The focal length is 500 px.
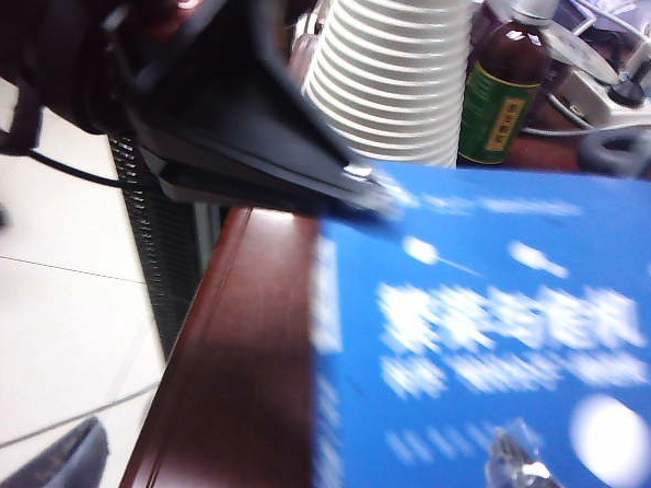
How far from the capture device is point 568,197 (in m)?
0.18

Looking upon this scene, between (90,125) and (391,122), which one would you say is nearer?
(90,125)

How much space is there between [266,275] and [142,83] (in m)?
0.26

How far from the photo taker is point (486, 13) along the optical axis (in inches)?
18.06

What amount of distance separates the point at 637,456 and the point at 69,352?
4.289ft

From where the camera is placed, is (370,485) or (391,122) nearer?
(370,485)

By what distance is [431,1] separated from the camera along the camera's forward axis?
0.35m

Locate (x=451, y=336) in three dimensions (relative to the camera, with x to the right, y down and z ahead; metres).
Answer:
(0.040, 0.029, 0.156)

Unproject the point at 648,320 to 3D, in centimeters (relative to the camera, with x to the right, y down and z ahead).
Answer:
(11.2, 2.6, 17.0)

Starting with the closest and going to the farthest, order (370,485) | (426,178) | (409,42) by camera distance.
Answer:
1. (370,485)
2. (426,178)
3. (409,42)

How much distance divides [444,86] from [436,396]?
0.30m

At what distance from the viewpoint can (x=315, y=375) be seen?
1.089 feet

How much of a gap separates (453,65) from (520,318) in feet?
0.92

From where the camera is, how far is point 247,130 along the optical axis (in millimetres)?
163

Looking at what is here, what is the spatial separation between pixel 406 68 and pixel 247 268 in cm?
19.5

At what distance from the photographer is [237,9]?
0.527 feet

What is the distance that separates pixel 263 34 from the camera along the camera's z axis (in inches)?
6.41

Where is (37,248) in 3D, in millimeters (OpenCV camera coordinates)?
(-814, 14, 1443)

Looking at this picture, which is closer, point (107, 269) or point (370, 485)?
point (370, 485)

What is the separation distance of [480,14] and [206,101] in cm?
40.5

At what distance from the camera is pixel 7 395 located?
1.14 metres

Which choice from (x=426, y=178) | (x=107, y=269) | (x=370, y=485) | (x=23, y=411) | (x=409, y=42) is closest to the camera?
(x=370, y=485)

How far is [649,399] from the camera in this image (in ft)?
0.52
